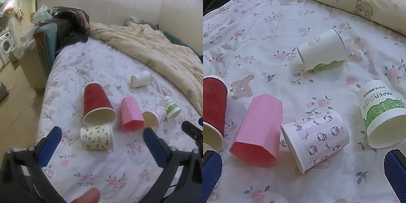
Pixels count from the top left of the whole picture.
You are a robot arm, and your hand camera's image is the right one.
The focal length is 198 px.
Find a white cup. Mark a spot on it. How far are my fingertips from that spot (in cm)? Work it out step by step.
Where the fingertips would meet: at (304, 150), depth ≈ 12.9 cm
White cup: at (322, 49), depth ≈ 35.1 cm
Ahead = object depth - fingertip depth = 35.1 - 12.9 = 22.2 cm
Right of the fingertips ≈ 3.5 cm
Down from the fingertips ≈ -12.0 cm
Distance = √(ahead² + right² + down²) = √(22.2² + 3.5² + (-12.0)²) = 25.5 cm
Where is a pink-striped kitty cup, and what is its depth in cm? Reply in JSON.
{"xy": [316, 139], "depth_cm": 22.3}
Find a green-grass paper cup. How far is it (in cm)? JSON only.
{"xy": [385, 113], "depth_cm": 22.8}
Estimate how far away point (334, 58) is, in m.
0.36
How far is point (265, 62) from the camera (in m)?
0.42
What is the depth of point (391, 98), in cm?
24.5
